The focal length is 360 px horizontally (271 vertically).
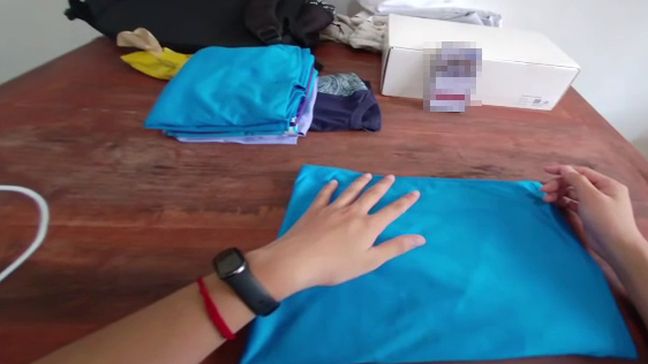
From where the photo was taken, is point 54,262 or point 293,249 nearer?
point 293,249

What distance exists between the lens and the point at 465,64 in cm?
51.8

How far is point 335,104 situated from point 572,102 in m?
0.498

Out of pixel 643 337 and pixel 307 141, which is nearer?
pixel 643 337

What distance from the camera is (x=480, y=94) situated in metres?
0.542

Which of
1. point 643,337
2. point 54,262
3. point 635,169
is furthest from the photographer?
point 635,169

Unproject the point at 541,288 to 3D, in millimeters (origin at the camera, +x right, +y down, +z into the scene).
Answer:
(209, 136, 343)

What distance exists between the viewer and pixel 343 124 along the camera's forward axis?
521 millimetres

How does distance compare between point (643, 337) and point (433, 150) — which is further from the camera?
point (433, 150)

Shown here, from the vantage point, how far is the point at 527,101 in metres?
0.571

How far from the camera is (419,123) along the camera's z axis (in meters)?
0.552

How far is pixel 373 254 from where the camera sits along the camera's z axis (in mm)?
361

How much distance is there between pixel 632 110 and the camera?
1131mm

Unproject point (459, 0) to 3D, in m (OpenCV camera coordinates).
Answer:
(0.335, -0.607, 0.756)

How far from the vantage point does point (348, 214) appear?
1.236 feet

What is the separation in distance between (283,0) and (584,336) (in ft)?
2.610

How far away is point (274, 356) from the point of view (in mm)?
332

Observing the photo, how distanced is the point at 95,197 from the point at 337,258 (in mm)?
289

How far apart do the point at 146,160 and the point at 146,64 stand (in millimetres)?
270

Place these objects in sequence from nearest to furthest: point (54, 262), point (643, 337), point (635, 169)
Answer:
point (643, 337) → point (54, 262) → point (635, 169)

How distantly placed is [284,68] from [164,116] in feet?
0.604

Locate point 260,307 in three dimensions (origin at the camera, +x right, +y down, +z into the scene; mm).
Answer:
(-39, 115, 316)

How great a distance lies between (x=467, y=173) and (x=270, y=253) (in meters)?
0.280
